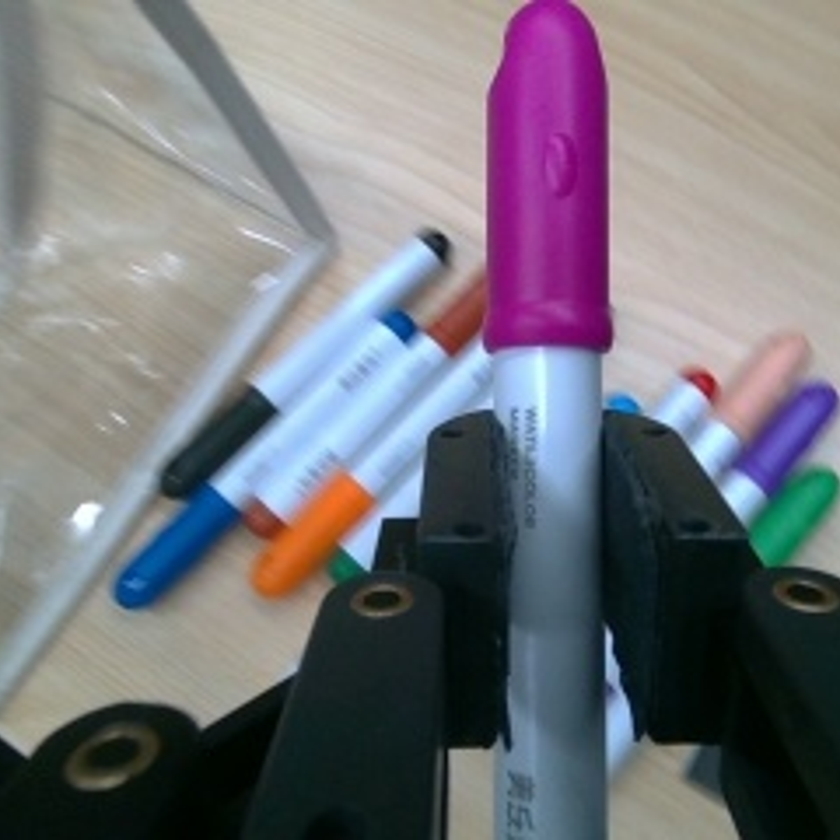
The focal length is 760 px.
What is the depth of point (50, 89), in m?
0.326
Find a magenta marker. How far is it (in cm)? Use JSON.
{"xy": [547, 330], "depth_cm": 10.4}
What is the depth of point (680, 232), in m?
0.298
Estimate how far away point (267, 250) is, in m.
0.298
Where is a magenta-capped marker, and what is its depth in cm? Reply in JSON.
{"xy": [547, 96], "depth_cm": 10.8}
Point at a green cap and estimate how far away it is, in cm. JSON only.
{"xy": [799, 505], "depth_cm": 25.2}
